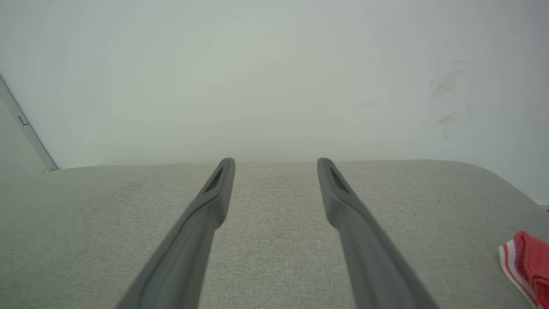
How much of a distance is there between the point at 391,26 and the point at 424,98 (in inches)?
7.75

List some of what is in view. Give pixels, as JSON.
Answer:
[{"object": "grey strip", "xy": [25, 129]}, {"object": "garment", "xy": [527, 267]}]

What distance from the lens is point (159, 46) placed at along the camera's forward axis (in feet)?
1.817

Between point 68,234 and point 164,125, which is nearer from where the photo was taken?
point 68,234

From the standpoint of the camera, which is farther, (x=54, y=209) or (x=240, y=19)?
(x=240, y=19)

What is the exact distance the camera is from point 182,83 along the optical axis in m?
0.588

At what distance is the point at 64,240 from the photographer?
28.9 centimetres

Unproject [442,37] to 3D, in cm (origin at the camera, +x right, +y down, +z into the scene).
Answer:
(38.6, -26.1, 46.2)

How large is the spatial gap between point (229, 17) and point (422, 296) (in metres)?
0.594

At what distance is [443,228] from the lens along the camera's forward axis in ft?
0.836

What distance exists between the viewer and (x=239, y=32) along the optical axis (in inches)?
20.18

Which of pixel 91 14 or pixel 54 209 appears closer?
pixel 54 209

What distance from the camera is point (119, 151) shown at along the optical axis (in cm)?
73.3

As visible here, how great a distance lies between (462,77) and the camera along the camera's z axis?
490mm

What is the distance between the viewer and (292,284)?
0.210m

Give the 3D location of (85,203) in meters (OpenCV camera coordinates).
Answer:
(-0.340, 0.094, 0.369)

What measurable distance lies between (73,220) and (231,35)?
1.629 ft

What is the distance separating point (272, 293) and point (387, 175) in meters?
0.280
